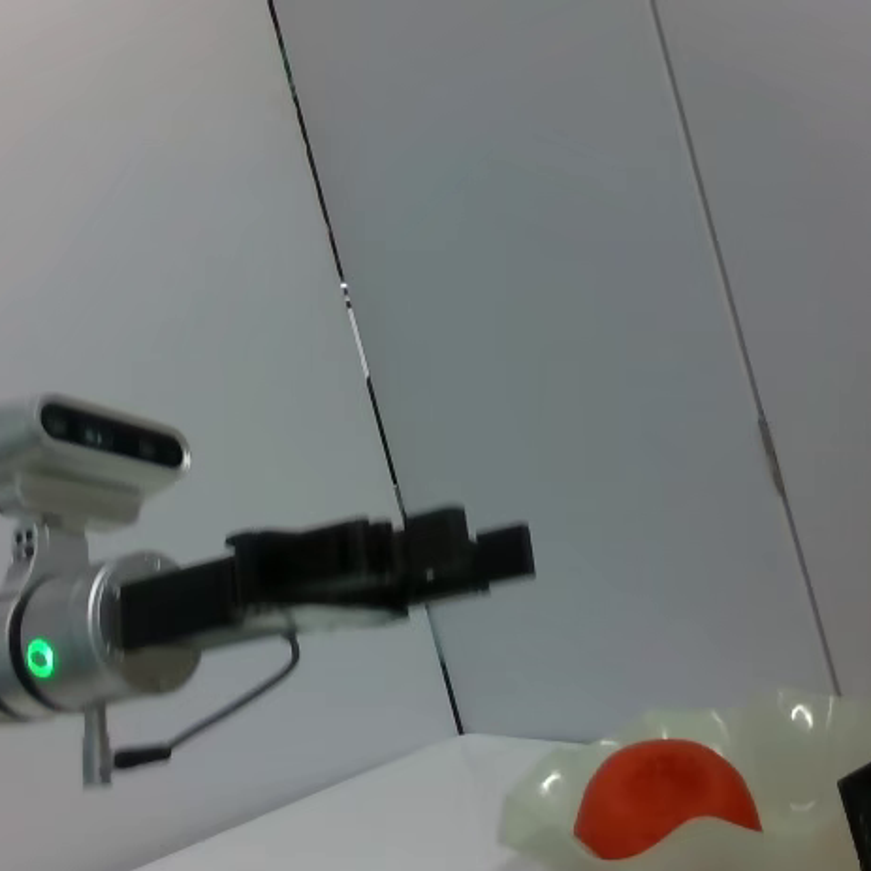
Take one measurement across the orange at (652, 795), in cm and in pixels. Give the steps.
Physical size ≈ 7.8 cm
Endpoints: (578, 811), (742, 777)
Size in pixels = sqrt((742 - 578)^2 + (811 - 777)^2) = 167 px
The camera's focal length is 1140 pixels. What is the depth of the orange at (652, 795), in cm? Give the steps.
Distance from the camera = focal length * physical size / size in pixels = 1140 * 7.8 / 167 = 53.2 cm
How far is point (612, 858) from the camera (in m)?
0.508
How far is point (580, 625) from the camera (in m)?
0.842
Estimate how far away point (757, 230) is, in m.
0.646
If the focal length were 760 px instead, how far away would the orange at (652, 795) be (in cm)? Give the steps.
Distance from the camera = focal length * physical size / size in pixels = 760 * 7.8 / 167 = 35.5 cm
